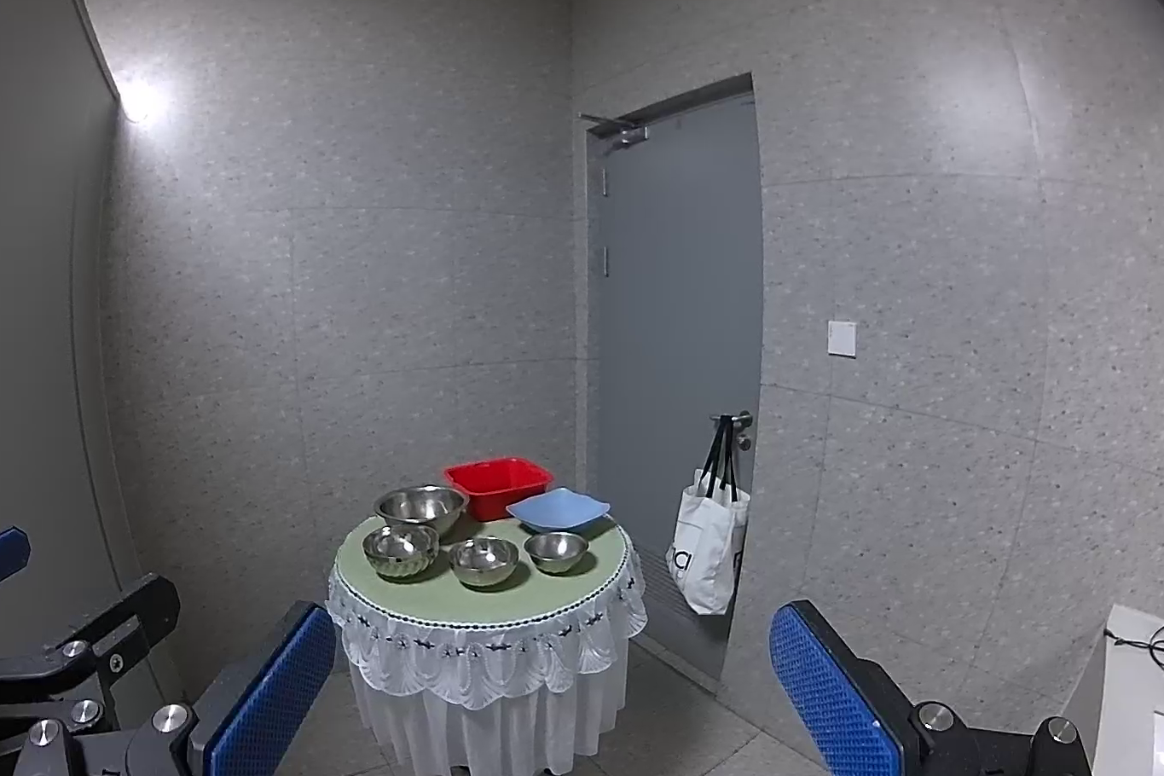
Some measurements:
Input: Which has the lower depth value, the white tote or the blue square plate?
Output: blue square plate
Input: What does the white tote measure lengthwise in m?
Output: 0.62
